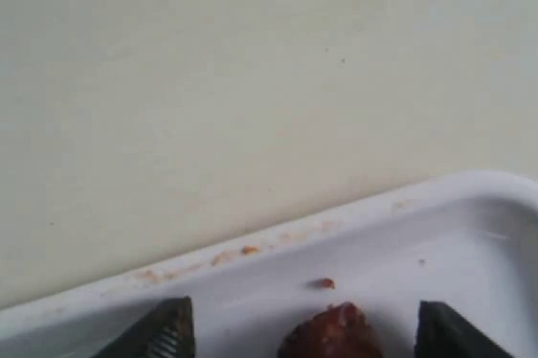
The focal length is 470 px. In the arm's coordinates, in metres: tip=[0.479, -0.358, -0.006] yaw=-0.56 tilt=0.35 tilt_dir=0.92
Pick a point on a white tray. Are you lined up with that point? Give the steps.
White tray: at (488, 243)
Going straight down, the gripper lands at: (311, 334)
Offset right in the image ~ 0.049 m
Offset up in the image ~ 0.022 m
Image right, in the arm's axes = (cos(yaw), sin(yaw)) = (cos(-0.56), sin(-0.56)) = (0.847, -0.531)
Image up, in the arm's axes = (-sin(yaw), cos(yaw)) = (0.531, 0.847)
Move = offset right * image right + offset up * image up = 0.049 * (0.847, -0.531) + 0.022 * (0.531, 0.847) = (0.053, -0.007) m
New position = tip + move = (0.479, -0.358) + (0.053, -0.007) = (0.532, -0.365) m
Distance to move = sqrt(0.053**2 + (-0.007)**2) = 0.053 m
Lined up (within 0.02 m)? 0.053 >= 0.02, so no
